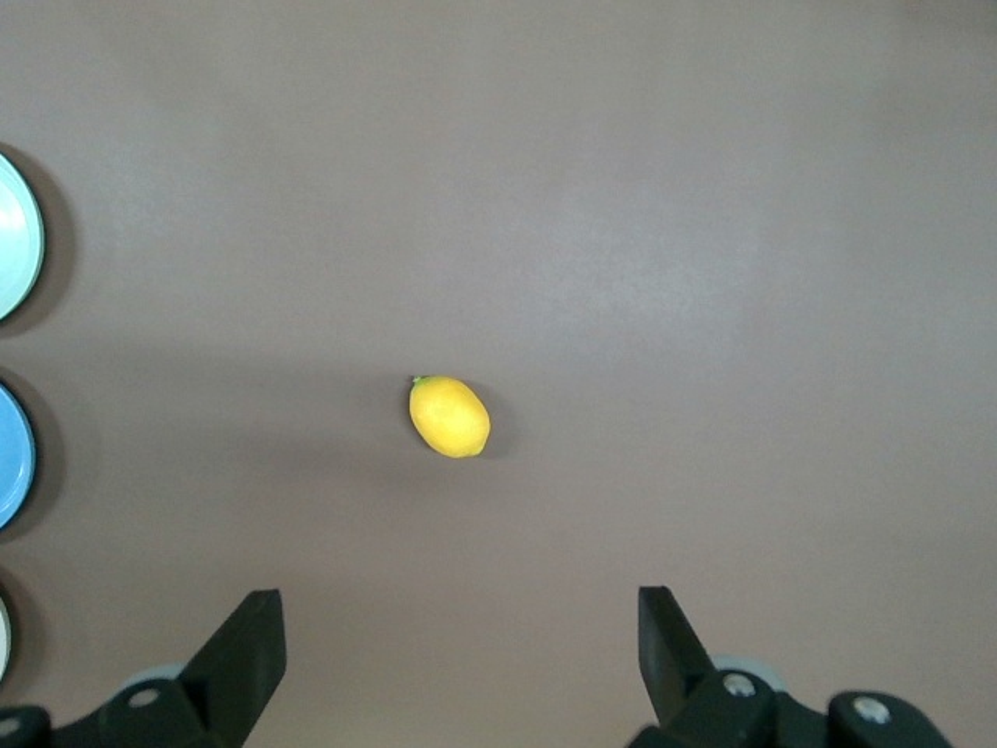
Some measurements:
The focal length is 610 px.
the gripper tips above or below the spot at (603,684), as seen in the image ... above
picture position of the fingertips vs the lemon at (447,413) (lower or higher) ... lower
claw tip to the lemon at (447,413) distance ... 39.5cm
